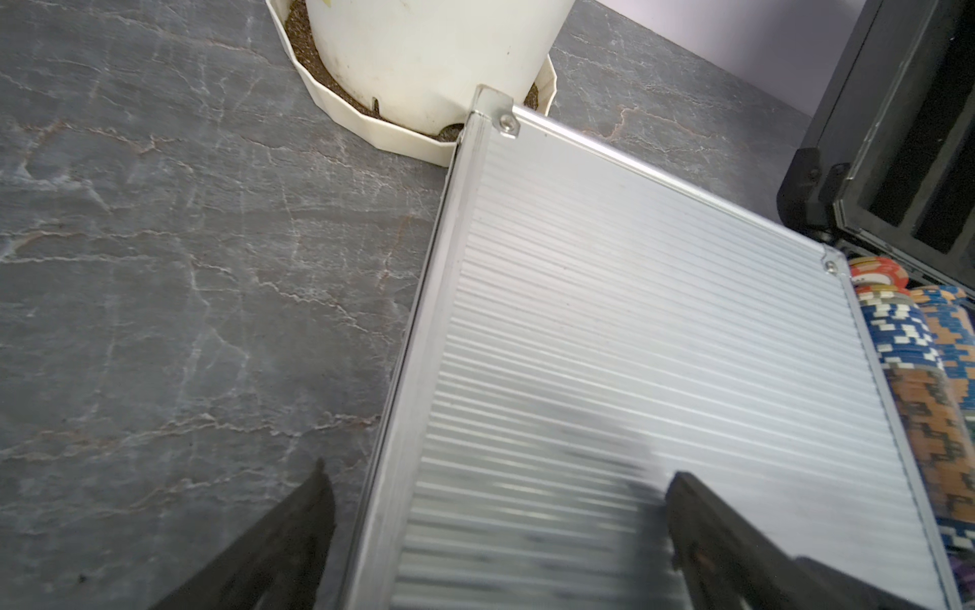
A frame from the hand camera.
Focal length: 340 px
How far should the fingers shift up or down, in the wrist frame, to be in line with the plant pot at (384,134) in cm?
The plant pot at (384,134) is 8.0 centimeters up.
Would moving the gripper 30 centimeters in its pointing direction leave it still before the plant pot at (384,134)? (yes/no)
no
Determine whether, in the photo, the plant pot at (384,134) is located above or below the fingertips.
In the photo, the plant pot at (384,134) is above the fingertips.
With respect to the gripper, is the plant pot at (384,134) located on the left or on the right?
Left!
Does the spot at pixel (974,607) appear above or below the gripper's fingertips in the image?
In the image, the spot at pixel (974,607) is below the gripper's fingertips.
